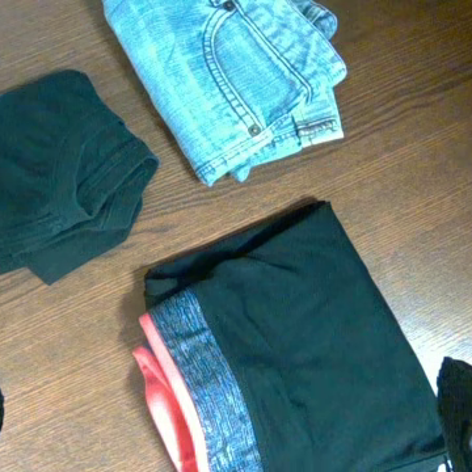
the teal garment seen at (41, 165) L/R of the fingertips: Left.
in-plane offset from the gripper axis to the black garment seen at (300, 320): 7.7 cm to the right, 13.1 cm down.
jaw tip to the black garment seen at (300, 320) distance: 25.7 cm.
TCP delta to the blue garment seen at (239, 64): 2.9 cm to the right, 5.3 cm up, 30.6 cm forward.
